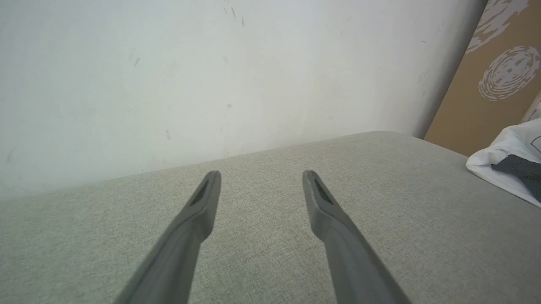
Which one's nearer, the spot at x=123, y=171 or the spot at x=415, y=100?
The spot at x=123, y=171.
Am I right that the spot at x=297, y=47 is closer to the camera than the white wall at x=168, y=76, or not? True or false?
False.
By what amount is the spot at x=448, y=184 deeper than the spot at x=246, y=248?
11 centimeters.
Which lies at the greater depth: the spot at x=56, y=227 or the spot at x=85, y=159?
The spot at x=85, y=159.
What is the Euclidean distance between the spot at x=448, y=184 and the white wall at x=168, y=76?
45 centimeters.
